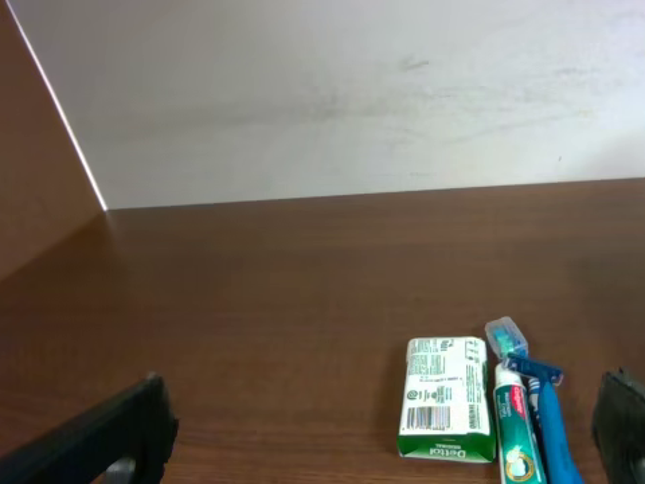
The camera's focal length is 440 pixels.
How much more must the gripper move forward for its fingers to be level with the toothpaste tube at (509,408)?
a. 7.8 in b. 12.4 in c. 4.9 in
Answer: c. 4.9 in
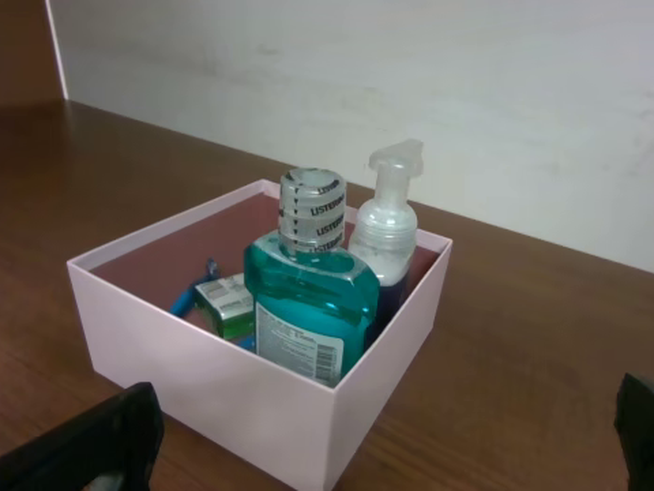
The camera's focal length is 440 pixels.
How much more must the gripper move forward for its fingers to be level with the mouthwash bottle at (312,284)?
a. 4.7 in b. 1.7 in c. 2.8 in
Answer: a. 4.7 in
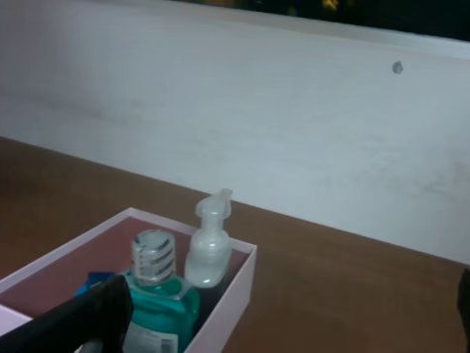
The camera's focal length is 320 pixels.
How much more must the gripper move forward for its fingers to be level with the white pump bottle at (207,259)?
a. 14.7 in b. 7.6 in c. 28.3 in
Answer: b. 7.6 in
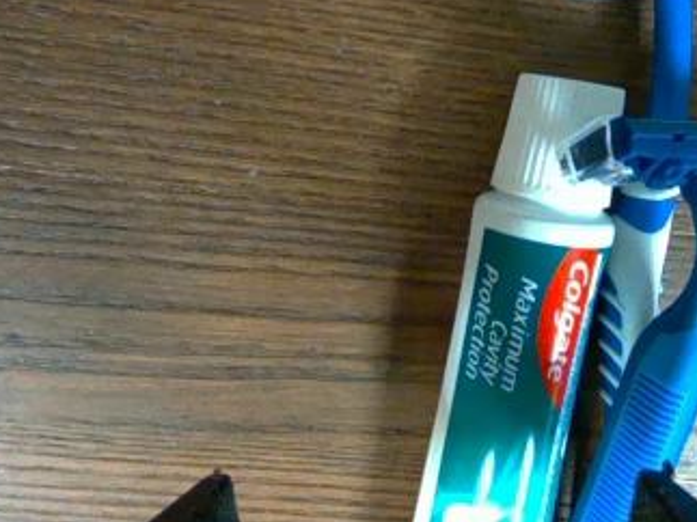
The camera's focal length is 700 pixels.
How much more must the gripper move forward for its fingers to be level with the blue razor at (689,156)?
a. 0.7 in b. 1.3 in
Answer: a. 0.7 in
